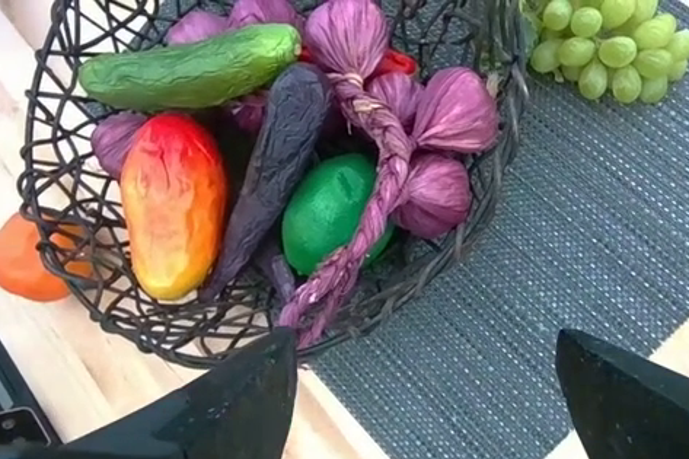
The green cucumber @ [191, 75] stays put; if you carried the dark purple eggplant @ [300, 89] there, would you move it right or left across the image?
Answer:
left
Which way along the image's horizontal axis does the basket @ [449, 31] need to go to meet the dark purple eggplant @ [300, 89]? Reply with left or right.
Answer:
left
